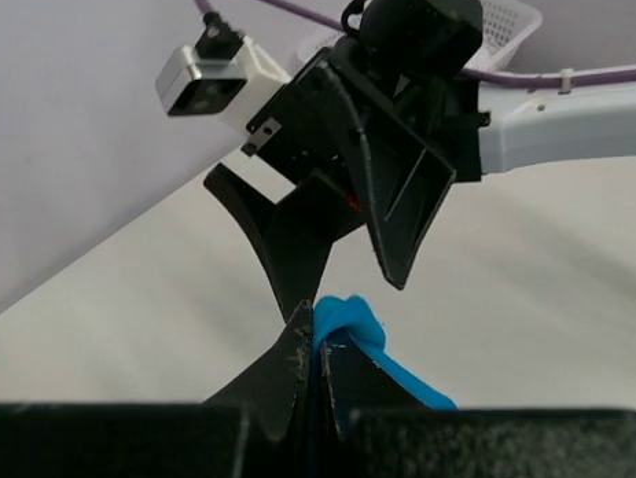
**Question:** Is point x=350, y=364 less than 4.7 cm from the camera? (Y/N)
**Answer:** N

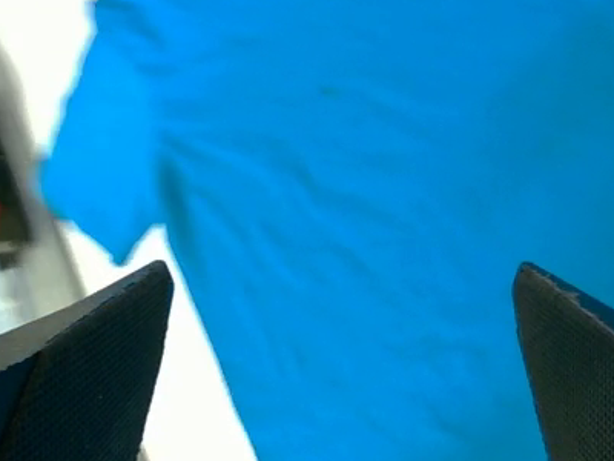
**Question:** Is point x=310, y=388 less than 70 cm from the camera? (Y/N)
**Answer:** Y

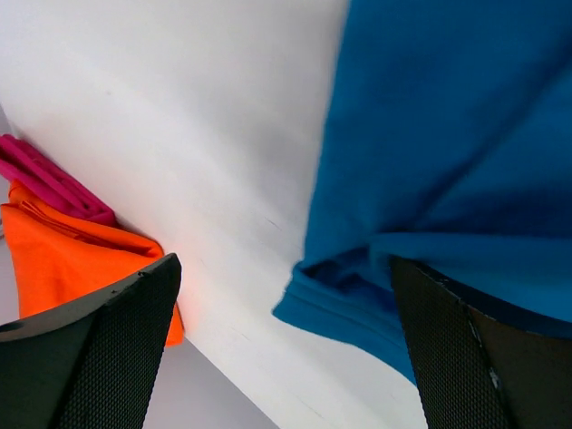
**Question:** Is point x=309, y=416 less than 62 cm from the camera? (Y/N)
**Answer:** Y

